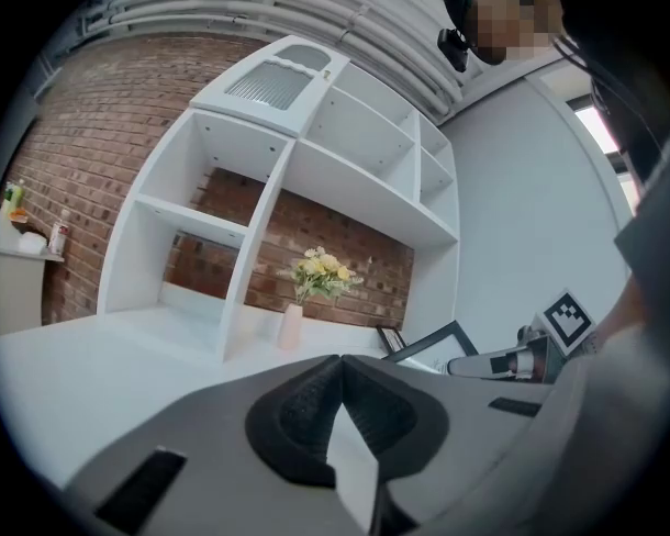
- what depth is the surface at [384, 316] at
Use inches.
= 31.1
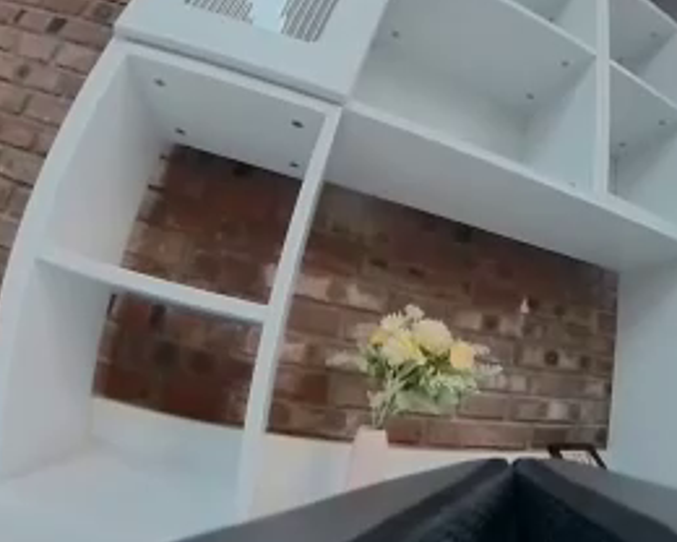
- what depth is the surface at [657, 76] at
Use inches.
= 26.5
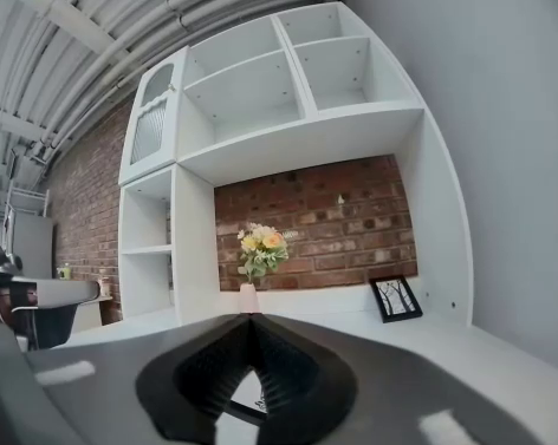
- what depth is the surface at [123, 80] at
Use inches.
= 36.1
